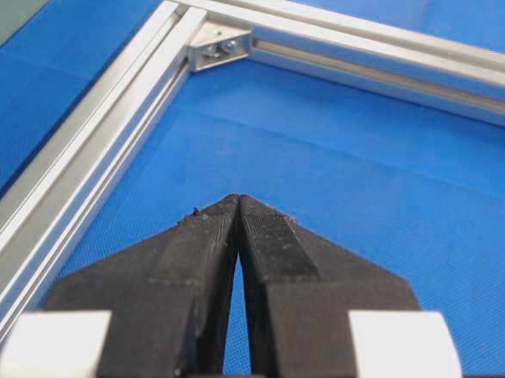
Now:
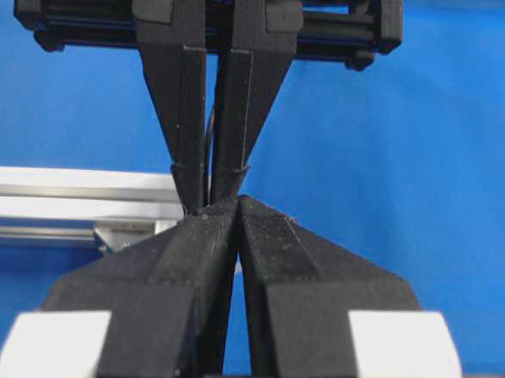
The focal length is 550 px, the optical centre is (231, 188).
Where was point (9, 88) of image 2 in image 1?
[438, 7]
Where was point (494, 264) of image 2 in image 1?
out of view
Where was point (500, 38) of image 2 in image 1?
out of view
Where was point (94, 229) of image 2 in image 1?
out of view
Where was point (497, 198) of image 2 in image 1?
out of view
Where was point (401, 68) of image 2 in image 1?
out of view
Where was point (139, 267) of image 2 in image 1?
on the gripper
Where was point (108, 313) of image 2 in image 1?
on the gripper
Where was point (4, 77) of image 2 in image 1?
out of view
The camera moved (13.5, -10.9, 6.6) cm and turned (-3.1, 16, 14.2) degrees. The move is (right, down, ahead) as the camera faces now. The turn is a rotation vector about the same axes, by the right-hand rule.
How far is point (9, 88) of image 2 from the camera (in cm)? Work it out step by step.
In image 1: (438, 7)
Lens distortion: small
With the camera's turn undone = (438, 7) rotated by (3.1, -16, -14.2) degrees = (228, -42)
Shift in x = 228 - 9 = 219 px
Pixels from centre = 228 - 231 = -3 px
Depth = (focal length · move right - pixels from centre · move ahead) / shift = (550 · 13.5 - (-3) · 6.6) / 219 = (7425 - (-19.8)) / 219 = 7444.8 / 219 = 34.0 cm
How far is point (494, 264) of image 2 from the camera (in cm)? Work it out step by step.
In image 1: out of view, so can't triangulate
Estimated depth ≈ 29.6 cm
